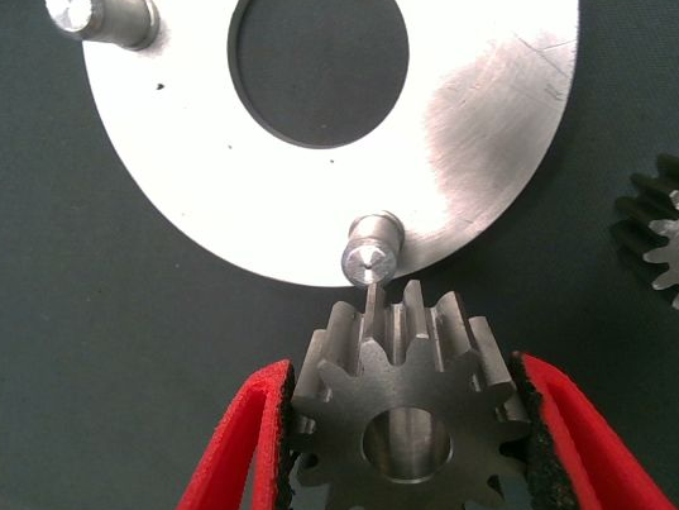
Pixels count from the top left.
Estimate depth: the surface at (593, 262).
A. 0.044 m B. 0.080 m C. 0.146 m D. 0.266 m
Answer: C. 0.146 m
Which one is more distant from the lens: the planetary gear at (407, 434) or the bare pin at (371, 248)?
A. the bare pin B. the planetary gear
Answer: A. the bare pin
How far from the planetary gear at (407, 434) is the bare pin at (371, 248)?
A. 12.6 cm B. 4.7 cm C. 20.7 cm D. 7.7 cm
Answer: B. 4.7 cm
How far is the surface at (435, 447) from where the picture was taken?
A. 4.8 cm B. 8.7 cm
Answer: B. 8.7 cm
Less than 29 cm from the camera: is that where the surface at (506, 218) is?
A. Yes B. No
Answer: A. Yes
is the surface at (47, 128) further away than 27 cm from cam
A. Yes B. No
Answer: B. No
